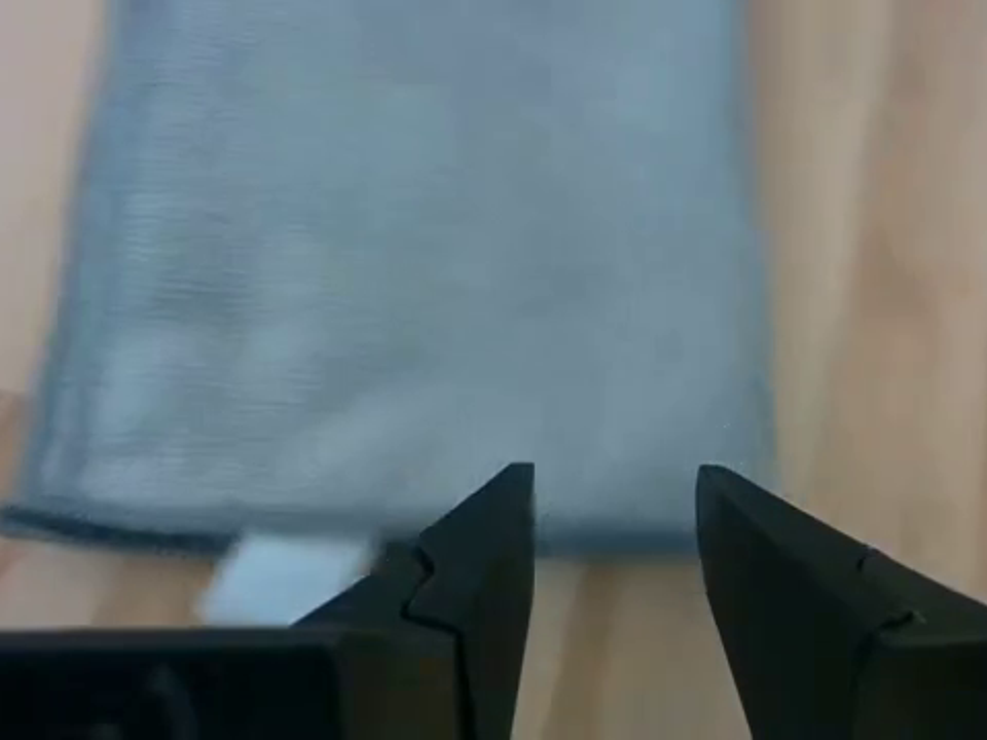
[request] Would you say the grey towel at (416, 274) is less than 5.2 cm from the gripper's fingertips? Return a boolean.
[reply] False
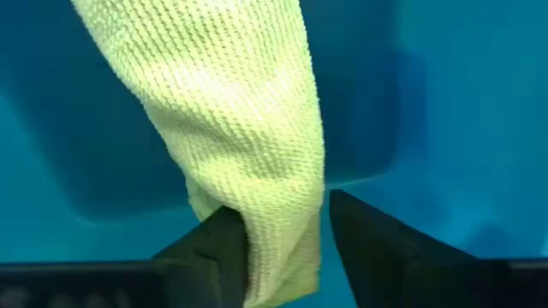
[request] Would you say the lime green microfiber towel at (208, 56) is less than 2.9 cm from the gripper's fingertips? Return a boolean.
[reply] False
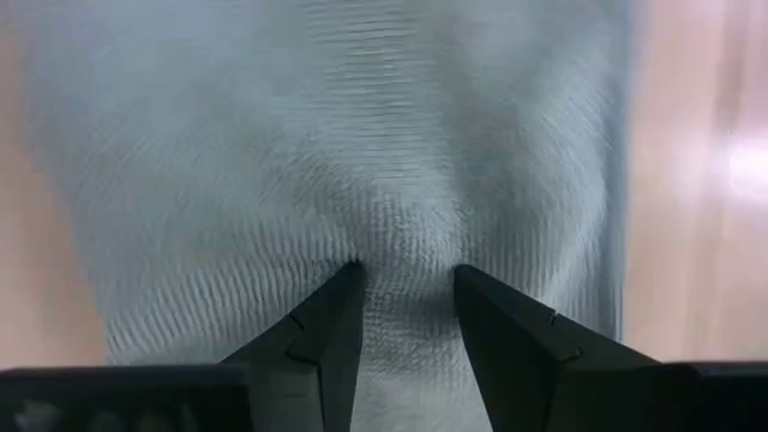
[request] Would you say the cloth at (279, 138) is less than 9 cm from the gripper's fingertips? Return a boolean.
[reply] True
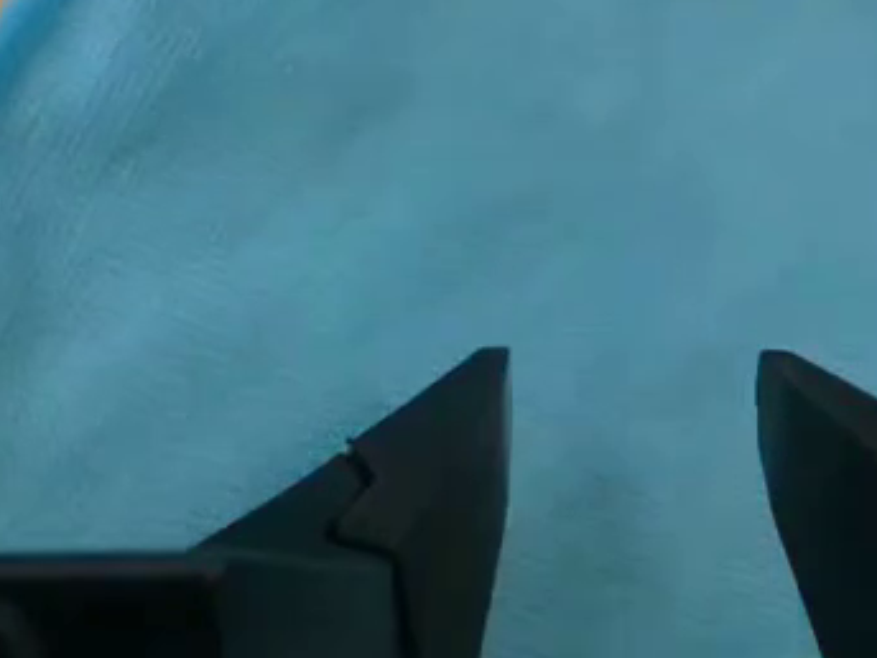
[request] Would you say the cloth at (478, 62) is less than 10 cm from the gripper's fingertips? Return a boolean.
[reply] True
